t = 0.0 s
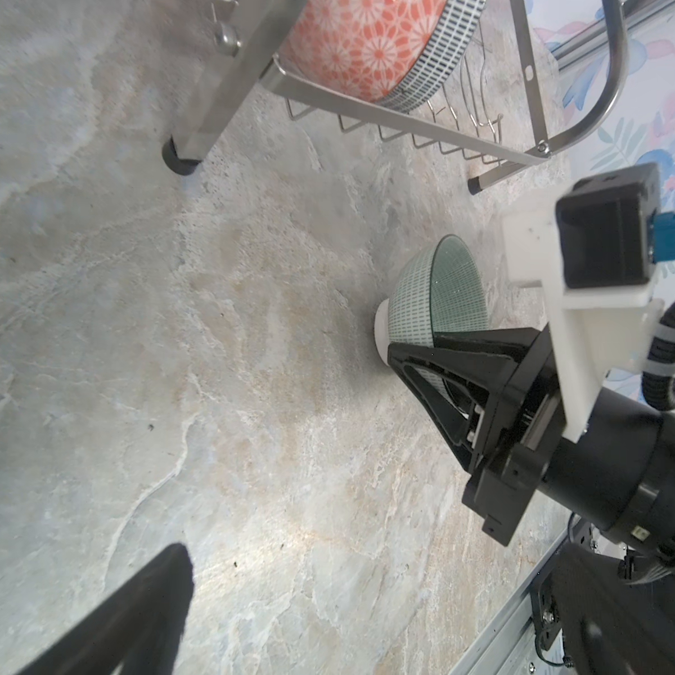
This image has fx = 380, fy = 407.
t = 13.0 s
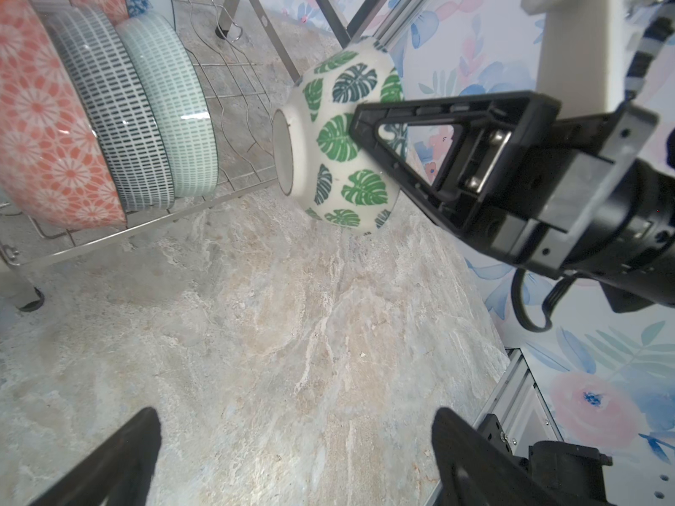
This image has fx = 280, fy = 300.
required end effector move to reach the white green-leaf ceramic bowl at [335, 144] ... right by 2.2cm, up by 7.0cm, forward by 10.8cm
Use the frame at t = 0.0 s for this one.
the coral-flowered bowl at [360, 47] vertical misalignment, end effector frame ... up by 11.9cm
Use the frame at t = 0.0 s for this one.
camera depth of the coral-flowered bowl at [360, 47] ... 14.9cm
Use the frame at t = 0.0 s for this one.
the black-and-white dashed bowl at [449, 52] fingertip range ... 18.8cm
